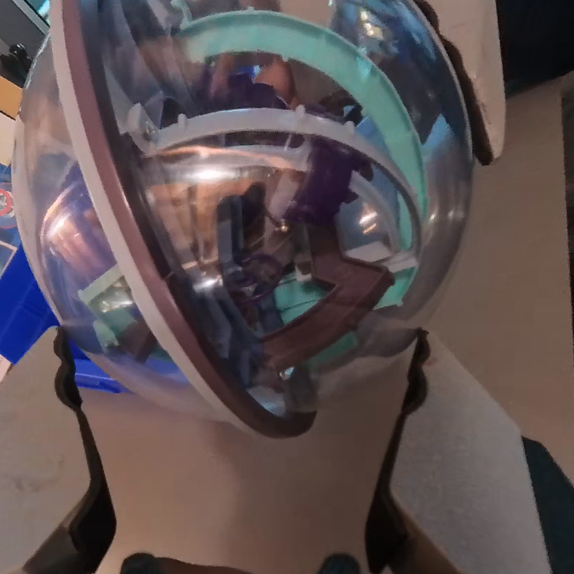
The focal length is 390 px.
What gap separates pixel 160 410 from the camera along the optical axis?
293 mm

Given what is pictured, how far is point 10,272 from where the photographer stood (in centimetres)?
35.0

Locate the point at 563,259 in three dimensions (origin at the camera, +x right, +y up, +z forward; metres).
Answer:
(0.140, 0.010, 0.224)

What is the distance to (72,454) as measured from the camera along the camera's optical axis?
0.225ft

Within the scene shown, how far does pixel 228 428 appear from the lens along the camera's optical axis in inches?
10.02

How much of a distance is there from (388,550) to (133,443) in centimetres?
27.6

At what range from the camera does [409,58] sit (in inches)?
4.10

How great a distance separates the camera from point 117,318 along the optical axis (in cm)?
8.5

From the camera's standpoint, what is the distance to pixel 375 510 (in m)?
0.07

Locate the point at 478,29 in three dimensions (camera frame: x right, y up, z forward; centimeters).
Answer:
(5.8, 7.8, 14.8)

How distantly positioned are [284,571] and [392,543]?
16.1 cm

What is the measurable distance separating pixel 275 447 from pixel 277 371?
16.2 cm

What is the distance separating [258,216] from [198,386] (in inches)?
1.50

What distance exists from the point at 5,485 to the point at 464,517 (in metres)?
0.08

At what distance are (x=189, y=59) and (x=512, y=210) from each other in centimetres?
22.4

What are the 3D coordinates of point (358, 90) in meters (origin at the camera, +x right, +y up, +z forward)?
(0.014, 0.041, 0.095)

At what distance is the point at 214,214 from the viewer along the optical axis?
0.268 feet

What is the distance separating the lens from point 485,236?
0.25 m
